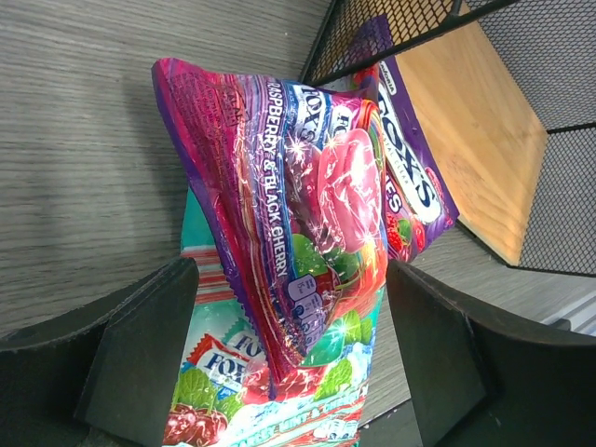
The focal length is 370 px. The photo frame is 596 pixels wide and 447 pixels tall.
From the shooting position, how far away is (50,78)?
136 mm

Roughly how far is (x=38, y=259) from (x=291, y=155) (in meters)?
0.102

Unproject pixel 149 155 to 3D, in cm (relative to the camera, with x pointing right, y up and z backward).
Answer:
(-6.5, 3.1, -15.9)

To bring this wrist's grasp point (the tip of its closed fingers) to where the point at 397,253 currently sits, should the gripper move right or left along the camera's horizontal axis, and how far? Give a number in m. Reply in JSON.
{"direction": "right", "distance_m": 0.052}

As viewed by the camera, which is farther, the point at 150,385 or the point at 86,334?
the point at 150,385

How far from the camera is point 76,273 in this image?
0.472ft

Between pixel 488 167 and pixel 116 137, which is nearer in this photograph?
pixel 116 137

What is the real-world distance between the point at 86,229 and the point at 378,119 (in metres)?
0.128

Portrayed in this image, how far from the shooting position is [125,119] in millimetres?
153

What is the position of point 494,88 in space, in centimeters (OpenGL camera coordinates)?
(16.9, 11.9, -31.5)

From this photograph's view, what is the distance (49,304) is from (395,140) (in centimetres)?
18.3

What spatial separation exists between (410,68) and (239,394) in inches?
8.75

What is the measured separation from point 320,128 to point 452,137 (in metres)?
0.180

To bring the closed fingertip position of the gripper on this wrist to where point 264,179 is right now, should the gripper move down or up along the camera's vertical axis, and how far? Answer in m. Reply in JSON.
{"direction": "up", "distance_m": 0.035}

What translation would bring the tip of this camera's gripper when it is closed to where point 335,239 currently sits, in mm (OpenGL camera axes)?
(18, 12, -2)

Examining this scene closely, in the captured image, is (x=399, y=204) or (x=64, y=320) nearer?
(x=64, y=320)

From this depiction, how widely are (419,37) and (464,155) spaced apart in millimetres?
172

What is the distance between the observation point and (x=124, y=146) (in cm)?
15.3

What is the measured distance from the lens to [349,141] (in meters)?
0.147

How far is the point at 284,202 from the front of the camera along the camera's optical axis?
0.138 metres

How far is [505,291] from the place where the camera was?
1.240 ft

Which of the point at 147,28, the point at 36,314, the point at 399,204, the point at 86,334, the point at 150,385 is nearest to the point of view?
the point at 86,334

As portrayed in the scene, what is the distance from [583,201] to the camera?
0.338 metres

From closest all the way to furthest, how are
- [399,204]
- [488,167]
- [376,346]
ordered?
1. [399,204]
2. [376,346]
3. [488,167]

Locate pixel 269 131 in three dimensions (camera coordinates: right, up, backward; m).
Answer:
(-0.010, 0.033, -0.130)

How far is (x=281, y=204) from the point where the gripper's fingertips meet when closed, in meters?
0.029

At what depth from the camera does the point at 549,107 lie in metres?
0.424
